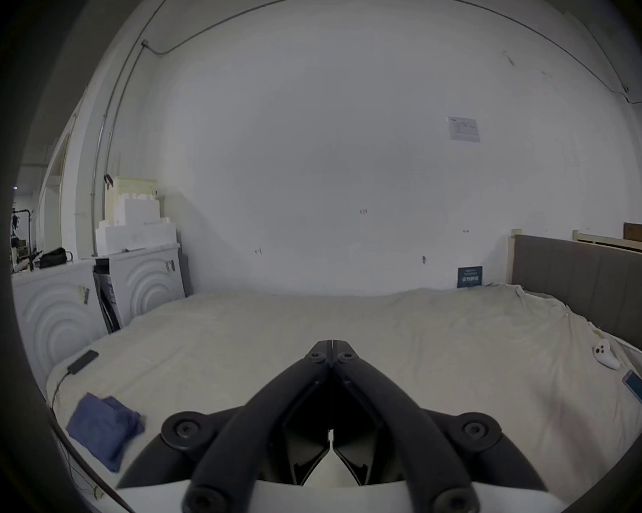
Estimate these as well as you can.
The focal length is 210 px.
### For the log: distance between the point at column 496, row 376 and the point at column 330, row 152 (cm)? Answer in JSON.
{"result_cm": 123.5}

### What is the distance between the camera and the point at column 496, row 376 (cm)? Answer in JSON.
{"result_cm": 34.8}

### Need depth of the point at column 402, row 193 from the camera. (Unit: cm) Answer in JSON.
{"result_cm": 106.2}

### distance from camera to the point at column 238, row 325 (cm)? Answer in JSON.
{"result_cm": 80.5}

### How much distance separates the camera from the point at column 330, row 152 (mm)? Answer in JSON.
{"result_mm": 1097}

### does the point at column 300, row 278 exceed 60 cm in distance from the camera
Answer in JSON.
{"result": true}

